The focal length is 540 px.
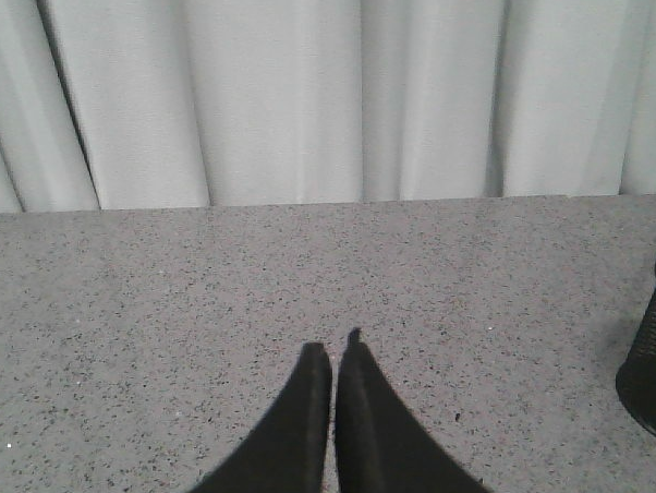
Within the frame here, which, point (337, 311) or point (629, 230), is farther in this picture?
point (629, 230)

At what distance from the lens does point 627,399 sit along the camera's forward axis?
0.345 metres

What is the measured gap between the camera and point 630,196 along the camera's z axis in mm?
576

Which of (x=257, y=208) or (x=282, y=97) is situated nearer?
(x=282, y=97)

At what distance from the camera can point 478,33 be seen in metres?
0.480

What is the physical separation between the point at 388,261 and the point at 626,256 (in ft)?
0.702

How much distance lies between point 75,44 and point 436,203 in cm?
36.4

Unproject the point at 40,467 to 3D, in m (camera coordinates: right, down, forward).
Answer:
(-0.160, 0.123, 0.309)

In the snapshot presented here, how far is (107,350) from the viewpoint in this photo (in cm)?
38.2

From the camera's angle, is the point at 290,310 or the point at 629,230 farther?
the point at 629,230

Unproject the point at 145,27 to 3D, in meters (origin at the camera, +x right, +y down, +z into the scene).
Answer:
(-0.153, -0.183, 0.450)

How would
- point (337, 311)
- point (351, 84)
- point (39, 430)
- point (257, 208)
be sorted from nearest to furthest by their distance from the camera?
point (39, 430) < point (337, 311) < point (351, 84) < point (257, 208)

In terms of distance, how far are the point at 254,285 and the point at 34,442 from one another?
0.183 m

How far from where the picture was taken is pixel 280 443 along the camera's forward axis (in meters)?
0.075

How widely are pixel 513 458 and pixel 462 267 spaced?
7.24 inches

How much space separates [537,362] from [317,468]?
34.4 cm

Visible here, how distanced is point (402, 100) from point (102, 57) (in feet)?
0.888

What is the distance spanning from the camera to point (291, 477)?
6.7 cm

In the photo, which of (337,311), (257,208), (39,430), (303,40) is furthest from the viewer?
(257,208)

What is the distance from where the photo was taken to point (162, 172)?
1.711ft

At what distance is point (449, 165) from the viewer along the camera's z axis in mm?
548

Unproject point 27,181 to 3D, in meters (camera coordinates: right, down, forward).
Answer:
(-0.289, -0.063, 0.525)

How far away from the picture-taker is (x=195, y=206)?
0.546 m
